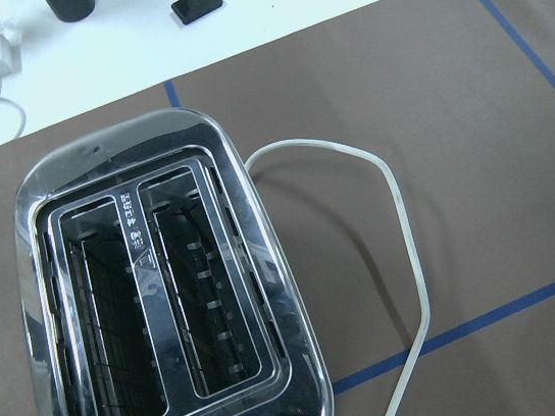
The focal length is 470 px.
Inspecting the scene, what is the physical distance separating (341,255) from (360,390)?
126mm

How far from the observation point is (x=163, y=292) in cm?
28.5

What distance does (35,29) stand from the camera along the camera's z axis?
0.707 m

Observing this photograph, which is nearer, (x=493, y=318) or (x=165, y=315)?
(x=165, y=315)

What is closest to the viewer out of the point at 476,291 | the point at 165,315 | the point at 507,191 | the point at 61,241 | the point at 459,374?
the point at 165,315

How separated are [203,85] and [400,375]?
395 millimetres

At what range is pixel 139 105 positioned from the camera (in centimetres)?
57.8

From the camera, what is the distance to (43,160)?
33.9 cm

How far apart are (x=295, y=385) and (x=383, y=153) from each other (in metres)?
0.323

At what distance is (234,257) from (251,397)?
0.265 ft

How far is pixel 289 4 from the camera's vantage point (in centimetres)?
67.2

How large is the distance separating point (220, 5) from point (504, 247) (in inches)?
19.82

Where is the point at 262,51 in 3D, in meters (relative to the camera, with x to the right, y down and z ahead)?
(-0.018, -0.196, 0.597)

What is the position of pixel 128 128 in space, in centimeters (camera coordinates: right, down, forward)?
(-10.6, -5.6, 33.9)

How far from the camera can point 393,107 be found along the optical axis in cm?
53.9

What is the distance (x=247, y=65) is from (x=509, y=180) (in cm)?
33.1

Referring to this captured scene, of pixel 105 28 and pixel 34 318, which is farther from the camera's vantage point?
pixel 105 28

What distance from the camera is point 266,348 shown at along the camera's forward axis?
259 mm

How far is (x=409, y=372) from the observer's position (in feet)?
1.349

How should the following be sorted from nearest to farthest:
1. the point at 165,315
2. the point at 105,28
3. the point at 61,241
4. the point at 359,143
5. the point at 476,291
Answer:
the point at 165,315 < the point at 61,241 < the point at 476,291 < the point at 359,143 < the point at 105,28

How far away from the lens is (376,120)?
532mm

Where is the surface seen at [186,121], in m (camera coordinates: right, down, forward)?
(-0.064, -0.061, 0.336)

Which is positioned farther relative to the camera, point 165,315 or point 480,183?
point 480,183
